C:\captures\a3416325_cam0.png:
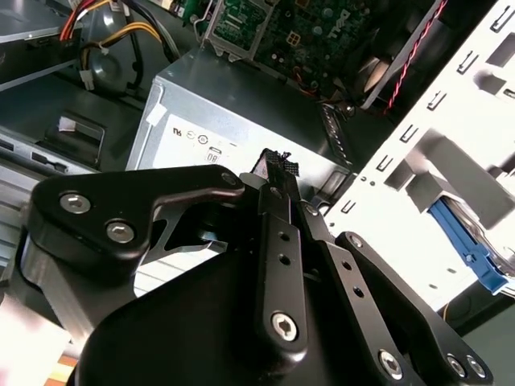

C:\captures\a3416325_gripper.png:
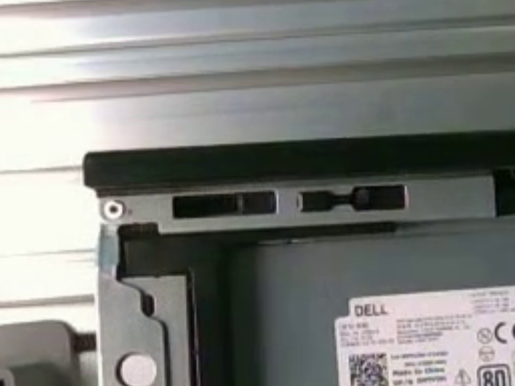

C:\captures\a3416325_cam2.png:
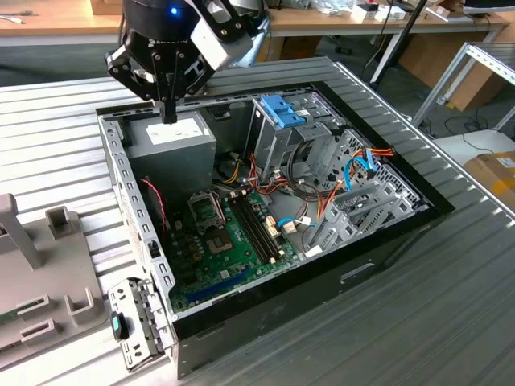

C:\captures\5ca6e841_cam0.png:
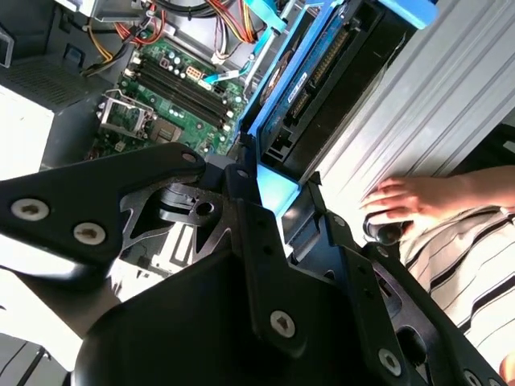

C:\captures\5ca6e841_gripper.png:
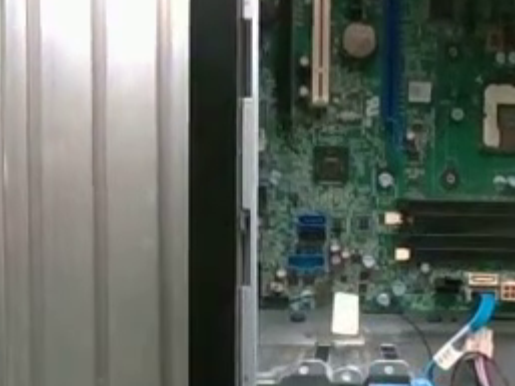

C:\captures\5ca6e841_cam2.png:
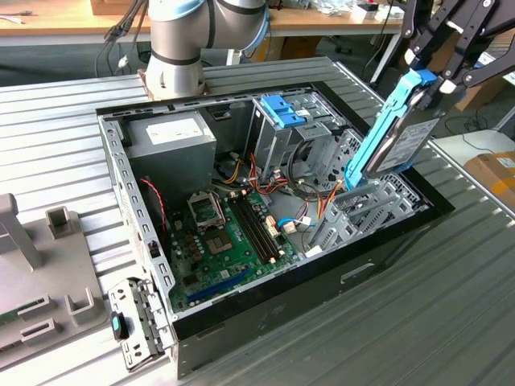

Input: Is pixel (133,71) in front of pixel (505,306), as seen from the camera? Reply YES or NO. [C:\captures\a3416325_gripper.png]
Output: NO
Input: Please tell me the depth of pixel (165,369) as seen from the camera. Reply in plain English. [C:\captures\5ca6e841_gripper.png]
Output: The depth of pixel (165,369) is 495 mm.
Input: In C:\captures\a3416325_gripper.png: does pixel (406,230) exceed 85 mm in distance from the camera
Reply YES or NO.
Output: YES
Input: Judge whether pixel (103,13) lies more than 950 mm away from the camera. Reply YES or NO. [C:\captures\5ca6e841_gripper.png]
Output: NO
